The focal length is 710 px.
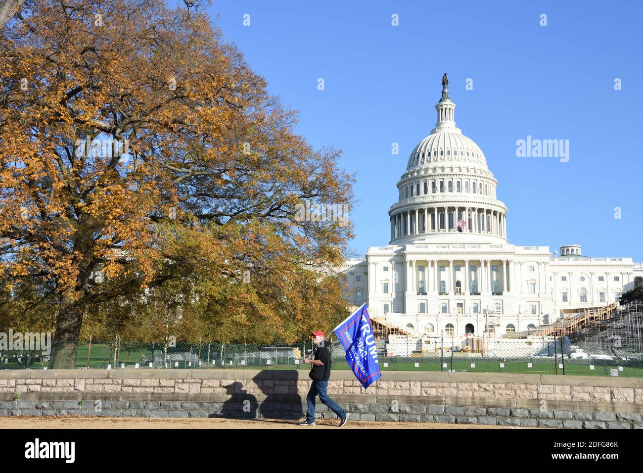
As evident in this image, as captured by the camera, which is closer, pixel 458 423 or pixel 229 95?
pixel 458 423

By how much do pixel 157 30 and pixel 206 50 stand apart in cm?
200

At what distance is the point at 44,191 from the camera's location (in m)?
22.3

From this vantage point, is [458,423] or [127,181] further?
[127,181]

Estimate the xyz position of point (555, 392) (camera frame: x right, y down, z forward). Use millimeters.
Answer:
(5658, 3766, 17250)

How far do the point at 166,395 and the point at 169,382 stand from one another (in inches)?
12.7

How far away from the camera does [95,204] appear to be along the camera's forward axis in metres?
20.9

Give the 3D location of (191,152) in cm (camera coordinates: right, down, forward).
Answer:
(-457, -296, 2497)

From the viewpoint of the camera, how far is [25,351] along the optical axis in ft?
70.8

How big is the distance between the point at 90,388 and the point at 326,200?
1154cm

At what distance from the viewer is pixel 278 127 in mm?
27000

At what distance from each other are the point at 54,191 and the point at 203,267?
5.07 m

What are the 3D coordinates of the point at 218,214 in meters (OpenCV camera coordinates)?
(-3.80, -0.82, 26.39)

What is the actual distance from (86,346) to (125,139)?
319 inches

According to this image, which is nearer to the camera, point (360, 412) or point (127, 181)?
point (360, 412)

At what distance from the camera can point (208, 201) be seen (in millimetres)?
27047

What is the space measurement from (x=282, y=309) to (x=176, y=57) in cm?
939

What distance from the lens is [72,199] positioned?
75.2ft

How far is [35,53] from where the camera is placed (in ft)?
70.5

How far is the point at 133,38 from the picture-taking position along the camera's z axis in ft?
75.2

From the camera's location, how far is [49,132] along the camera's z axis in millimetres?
21797
